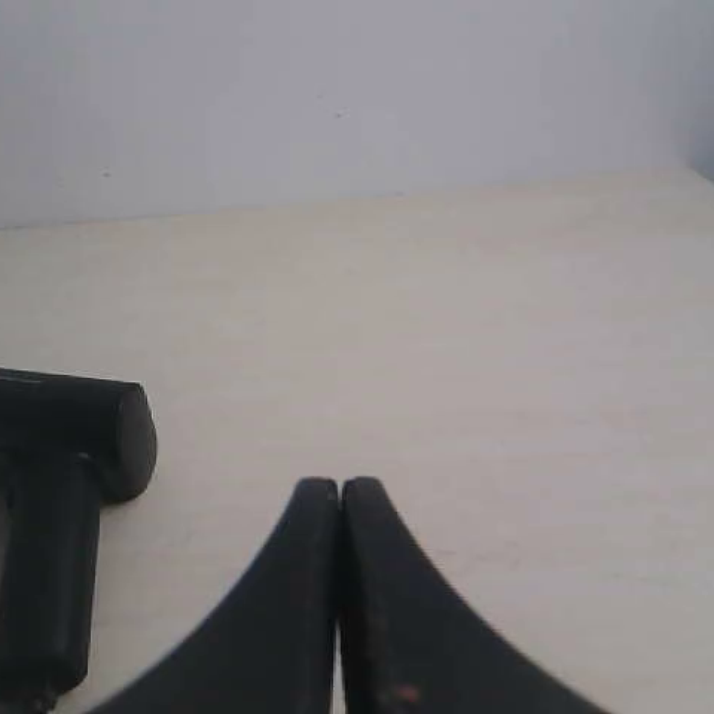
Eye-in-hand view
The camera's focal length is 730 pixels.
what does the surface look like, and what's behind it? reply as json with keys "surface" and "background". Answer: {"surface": "pale beige, flat and mostly bare", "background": "plain light wall"}
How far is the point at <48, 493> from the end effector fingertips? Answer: 245 mm
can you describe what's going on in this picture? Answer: it's a close view of a pale, mostly empty surface with a light, plain wall behind it. two dark gripper fingers come in from the bottom and meet near the middle. on the left, a black object with a thick rounded top and an upright part below it is partly cut off by the edge of the photo.
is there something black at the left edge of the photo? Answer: yes, there's a black object partly in view at the left edge.
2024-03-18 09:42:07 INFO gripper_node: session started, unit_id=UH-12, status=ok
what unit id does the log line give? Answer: the log line gives the unit id as UH-12.
